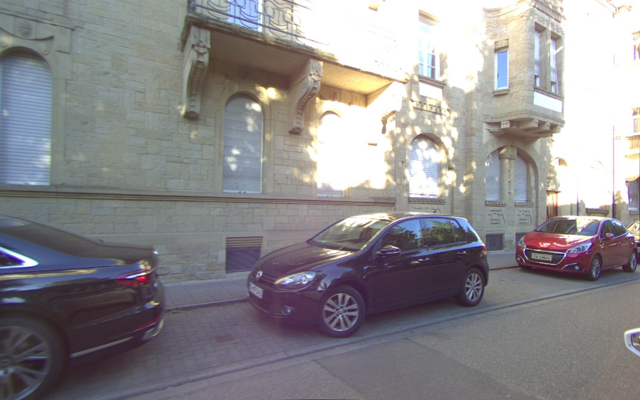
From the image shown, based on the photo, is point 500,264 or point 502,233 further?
point 502,233

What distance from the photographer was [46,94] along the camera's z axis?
5.56m

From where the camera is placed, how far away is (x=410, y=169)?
10.3 m

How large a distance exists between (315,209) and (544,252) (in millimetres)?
5714

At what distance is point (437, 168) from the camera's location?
1089 cm

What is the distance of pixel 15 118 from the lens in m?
5.33

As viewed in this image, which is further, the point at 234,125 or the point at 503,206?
the point at 503,206

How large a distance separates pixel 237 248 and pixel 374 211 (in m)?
3.74

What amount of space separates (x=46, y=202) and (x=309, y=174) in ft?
16.1

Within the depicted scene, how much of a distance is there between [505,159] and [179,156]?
11.1m

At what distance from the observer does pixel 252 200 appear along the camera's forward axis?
23.1ft

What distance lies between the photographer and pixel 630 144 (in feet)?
55.2

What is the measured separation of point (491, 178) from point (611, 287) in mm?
5534

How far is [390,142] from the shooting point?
9.08 metres

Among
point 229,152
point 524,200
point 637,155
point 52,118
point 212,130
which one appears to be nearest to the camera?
point 52,118

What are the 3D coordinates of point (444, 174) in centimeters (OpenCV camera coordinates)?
(403, -90, 1084)

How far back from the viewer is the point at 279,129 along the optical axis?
24.6 ft

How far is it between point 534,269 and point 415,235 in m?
5.95

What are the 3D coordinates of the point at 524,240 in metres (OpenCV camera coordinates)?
(5.30, 0.97, 8.62)

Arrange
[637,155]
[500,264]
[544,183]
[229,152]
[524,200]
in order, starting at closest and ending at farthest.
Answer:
1. [229,152]
2. [500,264]
3. [524,200]
4. [544,183]
5. [637,155]

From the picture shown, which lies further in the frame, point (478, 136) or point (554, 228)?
point (478, 136)

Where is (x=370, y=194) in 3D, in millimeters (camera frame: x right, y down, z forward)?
(1288, -204, 8745)

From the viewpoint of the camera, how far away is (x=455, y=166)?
434 inches
